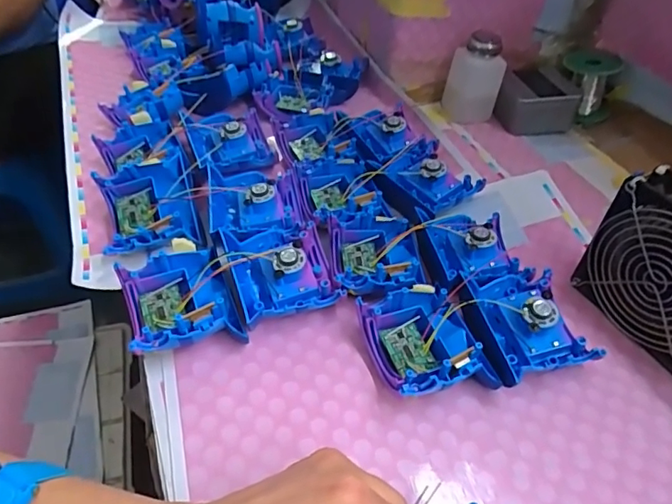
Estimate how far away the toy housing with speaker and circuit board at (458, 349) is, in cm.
39.3
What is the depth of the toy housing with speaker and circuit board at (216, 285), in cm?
40.9
